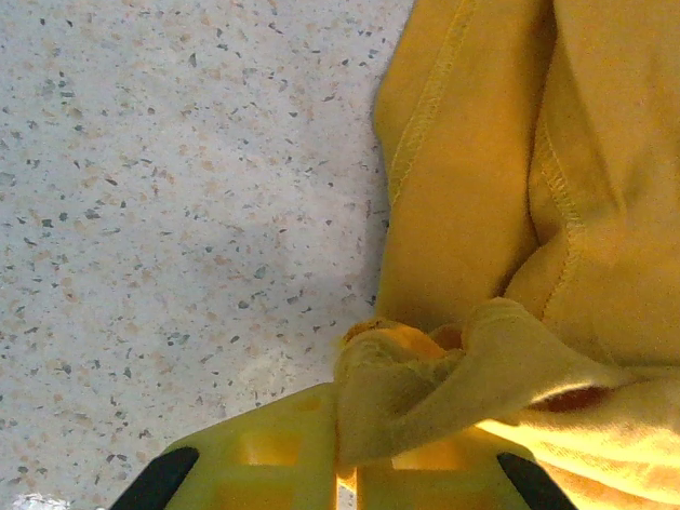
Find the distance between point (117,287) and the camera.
The depth is 5.1 inches.
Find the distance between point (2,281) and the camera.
The depth is 4.8 inches.
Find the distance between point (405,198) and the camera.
The depth is 5.7 inches.
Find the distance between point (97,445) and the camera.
The depth is 5.0 inches.
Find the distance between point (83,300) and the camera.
The depth is 5.0 inches.
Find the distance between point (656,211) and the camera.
The depth is 6.0 inches.
